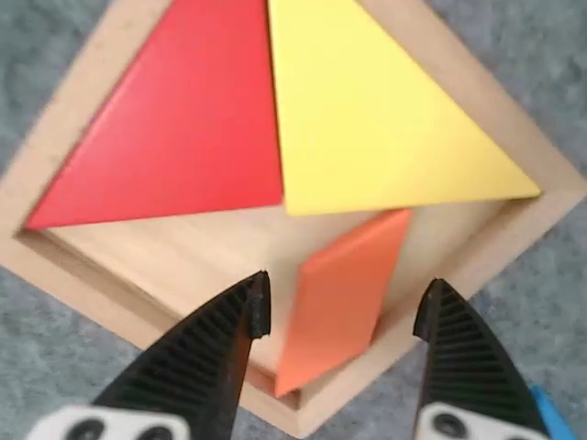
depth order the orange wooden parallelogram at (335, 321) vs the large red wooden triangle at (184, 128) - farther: The orange wooden parallelogram.
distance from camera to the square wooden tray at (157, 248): 123 mm.
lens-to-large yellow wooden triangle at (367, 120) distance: 104 mm.
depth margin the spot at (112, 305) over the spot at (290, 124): 23 mm.
